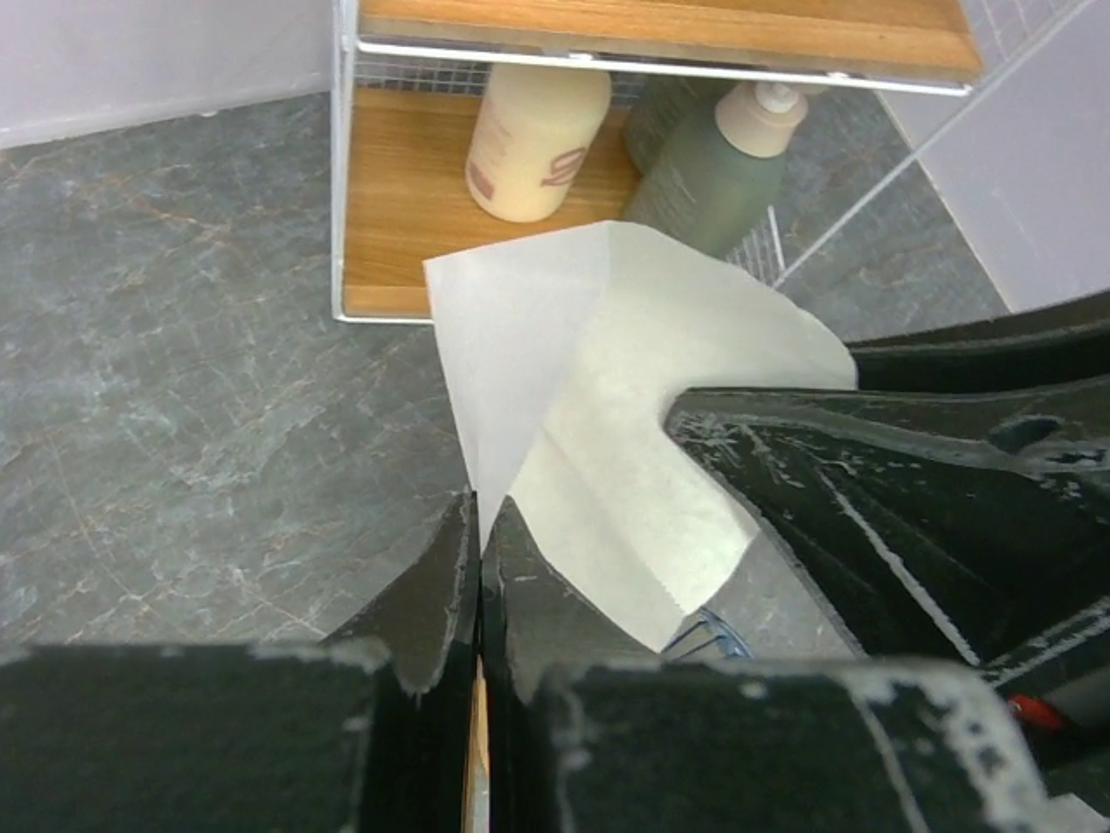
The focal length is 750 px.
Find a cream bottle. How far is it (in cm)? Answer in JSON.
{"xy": [543, 108], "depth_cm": 44.9}
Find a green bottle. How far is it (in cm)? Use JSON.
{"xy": [711, 181], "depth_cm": 45.8}
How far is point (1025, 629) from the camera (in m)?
0.121
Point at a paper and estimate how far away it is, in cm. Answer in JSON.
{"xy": [595, 320], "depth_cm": 15.5}
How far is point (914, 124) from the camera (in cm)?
70.0
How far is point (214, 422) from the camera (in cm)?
47.7
